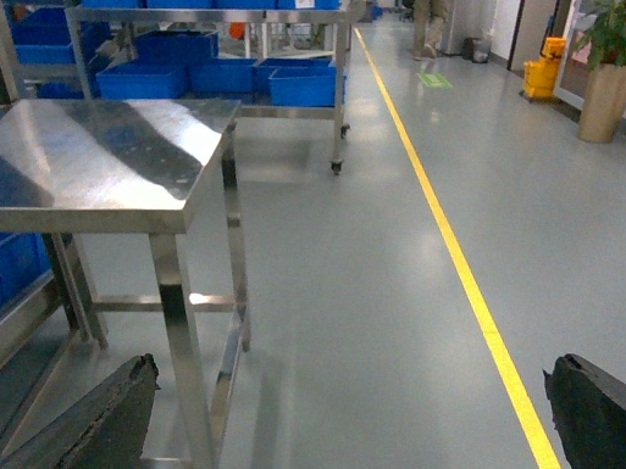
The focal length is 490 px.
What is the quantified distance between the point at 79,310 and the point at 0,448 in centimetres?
44.8

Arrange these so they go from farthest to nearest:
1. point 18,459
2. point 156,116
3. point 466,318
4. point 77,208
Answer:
point 466,318
point 156,116
point 77,208
point 18,459

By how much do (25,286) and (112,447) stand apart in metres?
1.541

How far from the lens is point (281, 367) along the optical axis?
1.489m

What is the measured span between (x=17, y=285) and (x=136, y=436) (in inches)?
59.20

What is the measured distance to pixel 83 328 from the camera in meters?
1.515

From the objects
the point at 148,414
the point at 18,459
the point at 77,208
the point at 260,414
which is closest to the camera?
the point at 18,459

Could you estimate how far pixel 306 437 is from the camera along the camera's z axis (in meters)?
1.254

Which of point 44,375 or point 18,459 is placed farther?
point 44,375

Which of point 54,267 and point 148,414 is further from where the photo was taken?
point 54,267

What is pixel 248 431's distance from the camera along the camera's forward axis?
1.272m

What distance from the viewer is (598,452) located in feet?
0.281

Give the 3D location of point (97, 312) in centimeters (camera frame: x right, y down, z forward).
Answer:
(-65.1, 23.6, 145.8)

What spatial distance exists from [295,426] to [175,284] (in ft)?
2.430

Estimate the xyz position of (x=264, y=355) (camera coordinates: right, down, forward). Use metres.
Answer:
(-0.155, 0.383, 1.534)

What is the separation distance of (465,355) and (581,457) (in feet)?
5.117

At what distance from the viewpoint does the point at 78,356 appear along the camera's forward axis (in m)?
1.514

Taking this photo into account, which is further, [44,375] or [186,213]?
[44,375]

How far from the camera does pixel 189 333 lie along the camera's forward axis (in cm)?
76.0

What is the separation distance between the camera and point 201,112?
1095mm

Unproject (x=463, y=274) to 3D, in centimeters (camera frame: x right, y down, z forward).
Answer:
(59.8, 16.2, 196.4)

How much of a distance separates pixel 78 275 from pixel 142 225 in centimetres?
87.1

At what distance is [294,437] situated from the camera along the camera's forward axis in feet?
4.110
